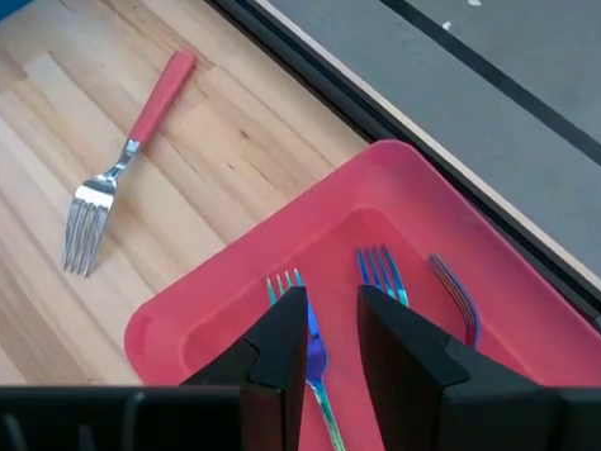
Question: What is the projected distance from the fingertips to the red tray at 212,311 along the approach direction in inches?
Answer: 5.2

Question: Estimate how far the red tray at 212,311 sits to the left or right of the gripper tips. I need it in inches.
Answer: left 2.6

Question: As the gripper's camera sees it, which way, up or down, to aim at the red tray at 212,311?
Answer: down

